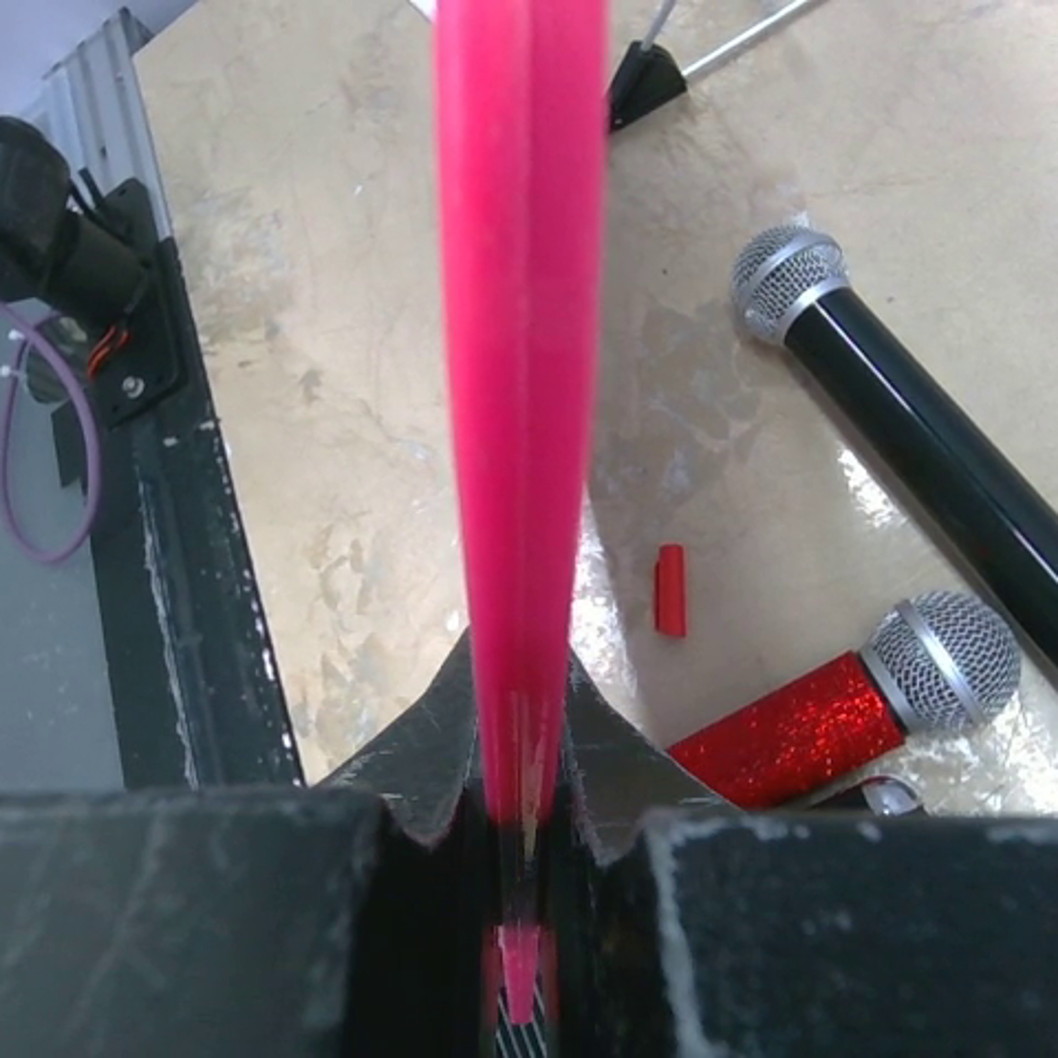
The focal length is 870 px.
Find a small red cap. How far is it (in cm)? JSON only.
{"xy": [668, 587], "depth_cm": 38.2}
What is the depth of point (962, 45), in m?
0.401
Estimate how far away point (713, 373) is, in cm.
40.7
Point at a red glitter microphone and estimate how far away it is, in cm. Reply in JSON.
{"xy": [843, 704], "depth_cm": 31.3}
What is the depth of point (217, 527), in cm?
51.1
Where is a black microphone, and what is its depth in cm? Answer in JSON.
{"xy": [951, 497], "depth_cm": 32.3}
